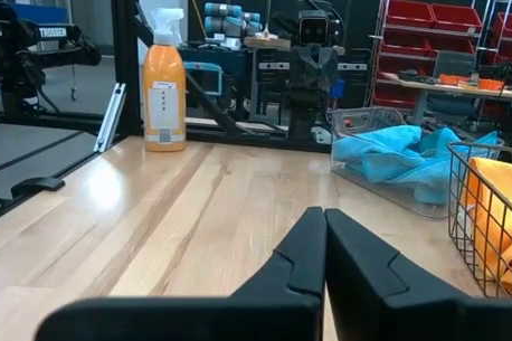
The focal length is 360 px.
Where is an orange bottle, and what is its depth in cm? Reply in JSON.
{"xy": [163, 70], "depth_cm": 63.3}
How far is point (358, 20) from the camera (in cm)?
431.9
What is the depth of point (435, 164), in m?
0.53
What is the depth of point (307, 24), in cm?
58.4
